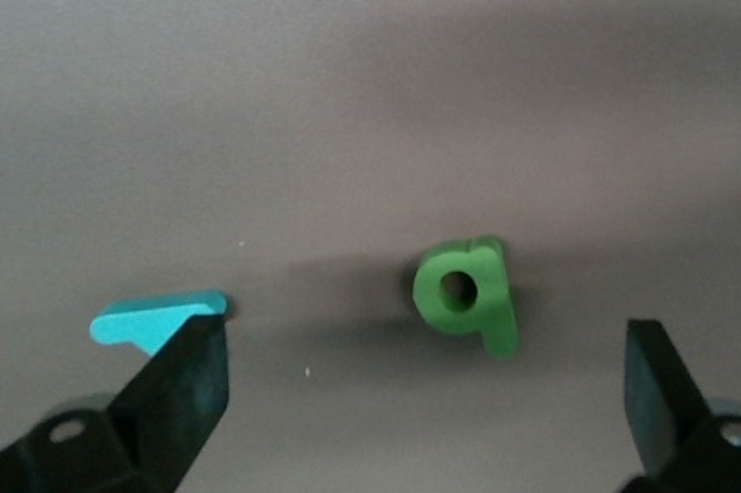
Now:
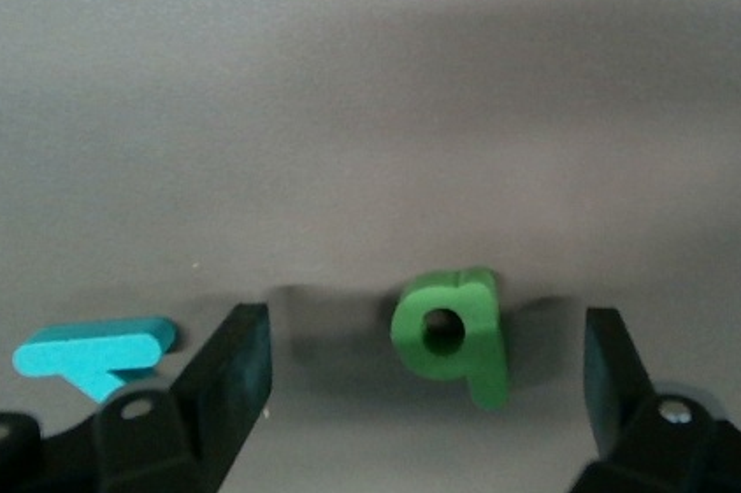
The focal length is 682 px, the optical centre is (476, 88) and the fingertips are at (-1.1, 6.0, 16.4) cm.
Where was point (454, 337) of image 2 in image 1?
[468, 295]
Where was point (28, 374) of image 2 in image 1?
[104, 342]
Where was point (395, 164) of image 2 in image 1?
[411, 148]
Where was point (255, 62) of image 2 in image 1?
[287, 65]
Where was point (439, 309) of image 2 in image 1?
[454, 272]
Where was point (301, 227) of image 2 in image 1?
[331, 206]
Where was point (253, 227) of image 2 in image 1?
[290, 208]
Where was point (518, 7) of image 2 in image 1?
[511, 9]
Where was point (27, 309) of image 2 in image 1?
[97, 288]
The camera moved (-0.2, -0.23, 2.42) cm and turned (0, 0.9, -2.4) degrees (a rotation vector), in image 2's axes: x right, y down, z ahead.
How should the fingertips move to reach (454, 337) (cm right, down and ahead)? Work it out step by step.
Match in image 1: (468, 295)
Lens distortion: small
Without the rotation = (468, 295) rotated by (0, -0.9, 2.4) degrees = (449, 294)
Shift in y = 294 − 337 = -43 px
Pixels from centre = 294 − 88 = 206 px
Depth = (focal length × move down − pixels from centre × move ahead) ÷ shift = (682 × (-0.23) − 206 × 2.42) ÷ (-43) = (-156.86 − 498.52) ÷ (-43) = -655.38 ÷ (-43) = 15.2 cm
Right of the camera = (x − centre x) × depth ÷ focal length = (454 − 476) × 15.2 ÷ 682 = -0.5 cm
Down from the camera = (y − centre y) × depth ÷ focal length = (337 − 88) × 15.2 ÷ 682 = 5.5 cm
Offset = (right, down, depth) − fingertips = (-0.5, 5.5, 15.2) − (-1.1, 6.0, 16.4) = (0.6, -0.5, -1.2) cm
Between the fingers? yes
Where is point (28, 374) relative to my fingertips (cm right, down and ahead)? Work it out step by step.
Match in image 1: (104, 342)
Lens distortion: small
Without the rotation = (104, 342) rotated by (0, -0.9, 2.4) degrees = (80, 328)
Shift in x = 80 − 28 = 52 px
Pixels from centre = 80 − 476 = -396 px
Depth = (focal length × move right − pixels from centre × move ahead) ÷ shift = (682 × (-0.2) − (-396) × 2.42) ÷ 52 = (-136.4 − (-958.32)) ÷ 52 = 821.92 ÷ 52 = 15.8 cm
Right of the camera = (x − centre x) × depth ÷ focal length = (28 − 476) × 15.8 ÷ 682 = -10.4 cm
Down from the camera = (y − centre y) × depth ÷ focal length = (374 − 88) × 15.8 ÷ 682 = 6.6 cm
Offset = (right, down, depth) − fingertips = (-10.4, 6.6, 15.8) − (-1.1, 6.0, 16.4) = (-9.3, 0.6, -0.6) cm
Between the fingers? no
